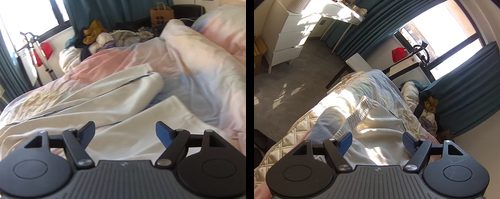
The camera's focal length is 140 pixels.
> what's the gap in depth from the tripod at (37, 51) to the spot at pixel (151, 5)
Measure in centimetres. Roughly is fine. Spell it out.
Nineteen centimetres
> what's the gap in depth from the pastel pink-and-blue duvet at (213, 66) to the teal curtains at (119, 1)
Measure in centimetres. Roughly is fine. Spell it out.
One hundred one centimetres
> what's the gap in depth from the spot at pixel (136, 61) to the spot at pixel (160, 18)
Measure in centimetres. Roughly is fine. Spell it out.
Seventy-four centimetres
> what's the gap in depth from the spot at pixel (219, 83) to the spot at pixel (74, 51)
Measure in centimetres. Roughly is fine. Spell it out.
Ninety-six centimetres
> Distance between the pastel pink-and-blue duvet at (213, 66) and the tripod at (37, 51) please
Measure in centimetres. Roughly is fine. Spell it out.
One hundred sixty-one centimetres
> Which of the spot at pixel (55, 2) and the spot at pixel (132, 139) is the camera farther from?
The spot at pixel (55, 2)
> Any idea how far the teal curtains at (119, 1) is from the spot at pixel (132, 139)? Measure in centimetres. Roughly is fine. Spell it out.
One hundred sixty-six centimetres
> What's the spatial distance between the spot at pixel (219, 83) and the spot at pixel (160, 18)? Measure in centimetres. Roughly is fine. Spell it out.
One hundred thirty-four centimetres
